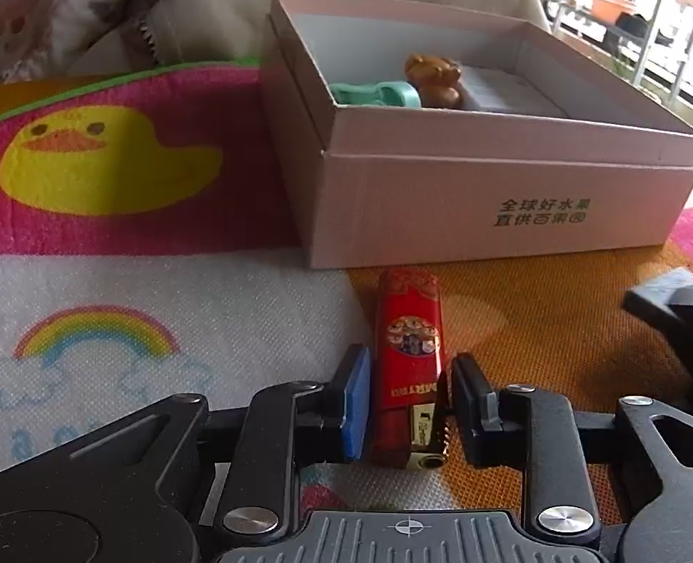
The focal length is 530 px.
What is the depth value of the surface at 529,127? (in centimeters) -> 18 cm
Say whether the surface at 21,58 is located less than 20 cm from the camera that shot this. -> No
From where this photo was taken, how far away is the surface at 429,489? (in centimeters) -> 14 cm
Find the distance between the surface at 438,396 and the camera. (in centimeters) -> 14 cm
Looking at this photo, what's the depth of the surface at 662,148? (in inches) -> 8 in
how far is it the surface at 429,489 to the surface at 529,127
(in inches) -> 5 in
